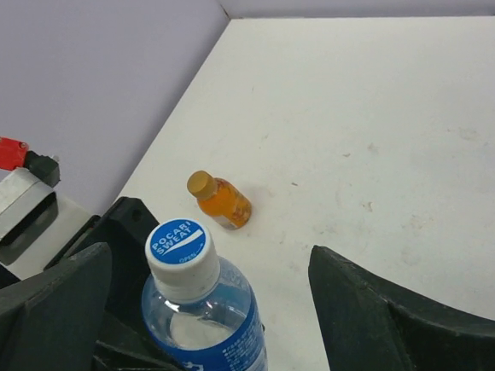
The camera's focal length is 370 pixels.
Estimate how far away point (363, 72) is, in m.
0.633
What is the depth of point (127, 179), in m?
0.879
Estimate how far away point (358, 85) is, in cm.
62.7
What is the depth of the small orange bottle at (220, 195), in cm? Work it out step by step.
Actual size: about 6.0 cm
Opposite edges: (207, 214), (230, 183)
Apparent size = sqrt((230 - 207)^2 + (214 - 183)^2) = 39 px
Depth = focal length * actual size / apparent size = 370 * 6.0 / 39 = 56.9 cm
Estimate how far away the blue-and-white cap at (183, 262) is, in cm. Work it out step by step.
Actual size: about 3.8 cm
Opposite edges: (171, 220), (195, 300)
Apparent size = sqrt((195 - 171)^2 + (300 - 220)^2) = 84 px
Depth = focal length * actual size / apparent size = 370 * 3.8 / 84 = 16.7 cm
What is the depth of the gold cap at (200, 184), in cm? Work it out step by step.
Actual size: about 4.4 cm
Opposite edges: (191, 175), (211, 195)
Apparent size = sqrt((211 - 191)^2 + (195 - 175)^2) = 28 px
Depth = focal length * actual size / apparent size = 370 * 4.4 / 28 = 58.1 cm
